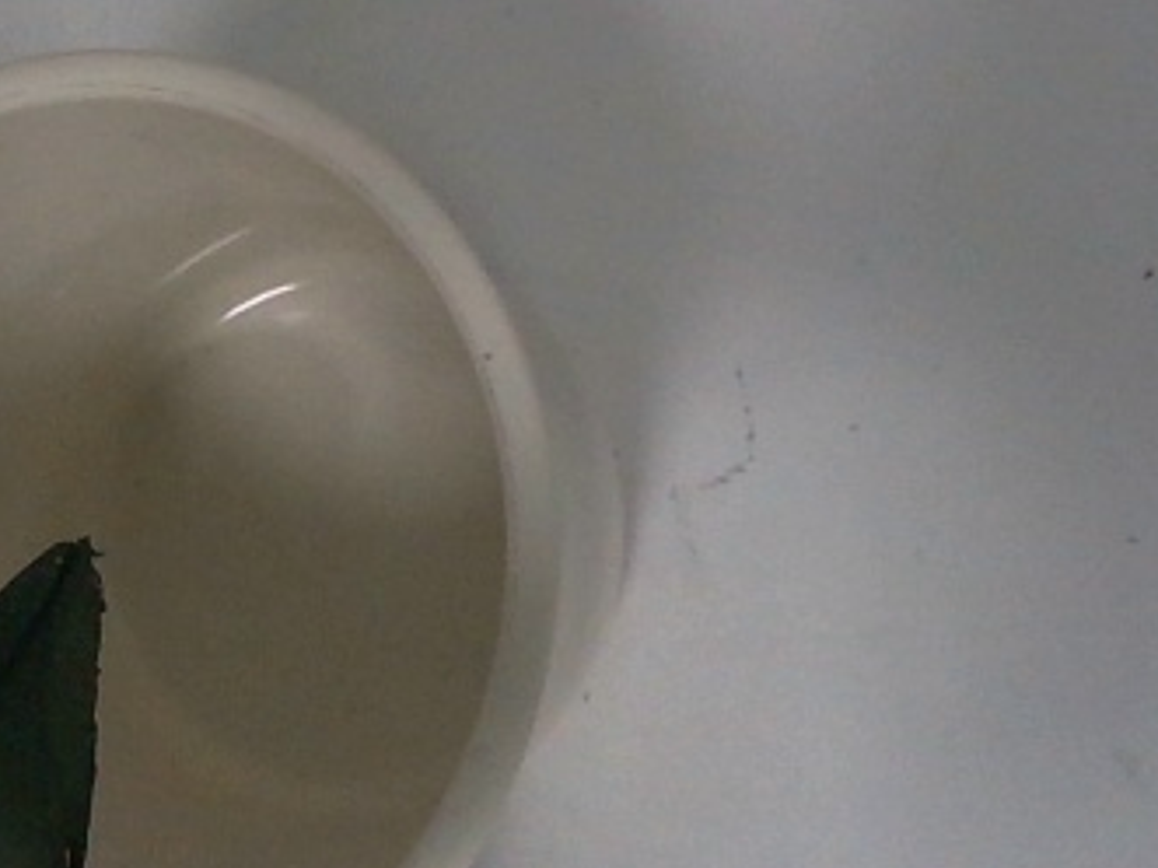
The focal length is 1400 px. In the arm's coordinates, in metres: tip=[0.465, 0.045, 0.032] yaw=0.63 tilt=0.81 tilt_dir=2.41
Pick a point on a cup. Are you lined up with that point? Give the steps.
Cup: at (113, 299)
Where the gripper would land, going straight down: (705, 581)
Offset right in the picture ≈ -0.088 m
Offset up in the picture ≈ 0.041 m
Picture right, in the arm's axes = (cos(yaw), sin(yaw)) = (cos(0.63), sin(0.63)) = (0.808, 0.589)
Picture up, in the arm's axes = (-sin(yaw), cos(yaw)) = (-0.589, 0.808)
Move = offset right × picture right + offset up × picture up = -0.088 × (0.808, 0.589) + 0.041 × (-0.589, 0.808) = (-0.095, -0.019) m
Goal = tip + move = (0.465, 0.045) + (-0.095, -0.019) = (0.370, 0.026) m
Length of the move = √((-0.095)² + (-0.019)²) = 0.097 m
Lined up (within 0.02 m)? 0.097 ≥ 0.02, so no
